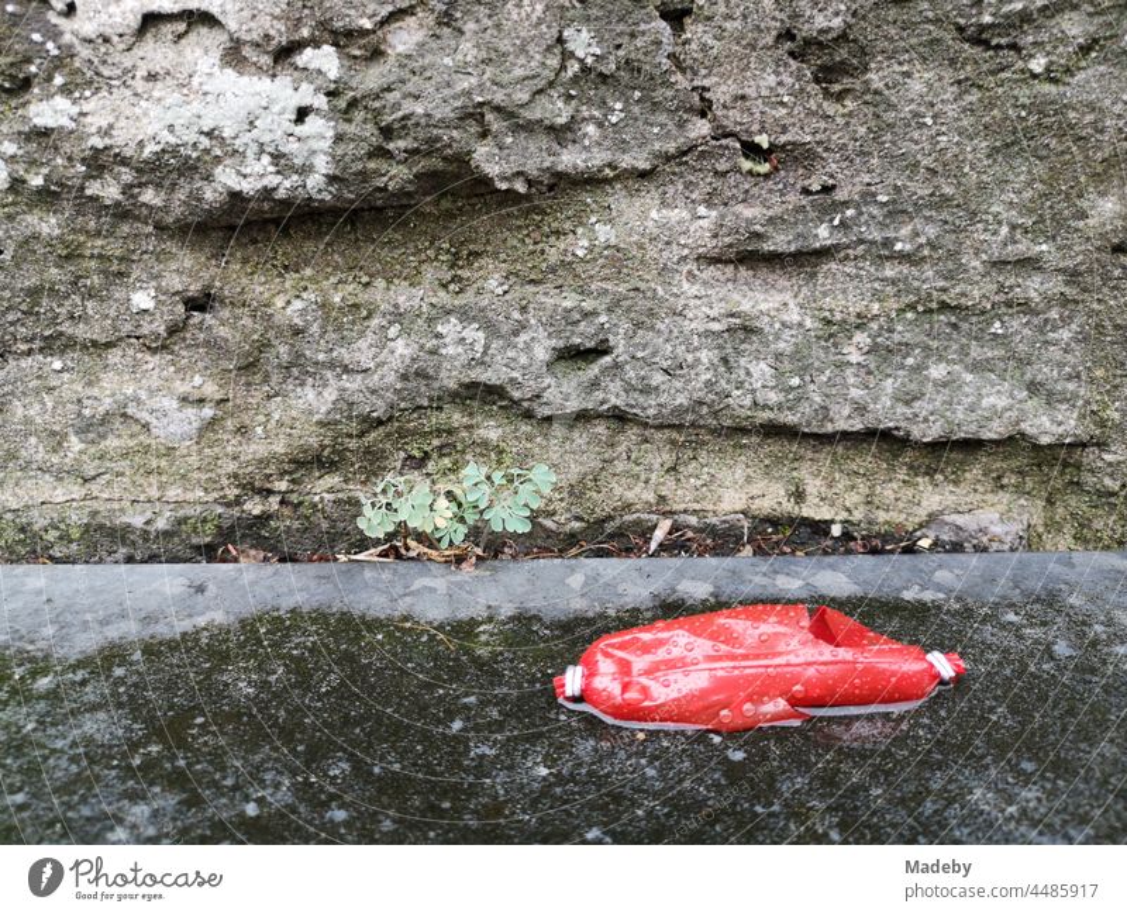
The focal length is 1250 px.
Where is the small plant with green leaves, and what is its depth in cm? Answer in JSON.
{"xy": [455, 504], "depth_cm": 47.3}
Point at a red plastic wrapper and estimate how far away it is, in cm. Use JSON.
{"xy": [750, 669], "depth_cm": 37.0}
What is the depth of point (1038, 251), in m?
0.453
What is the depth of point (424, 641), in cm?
41.0
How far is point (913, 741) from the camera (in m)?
0.356
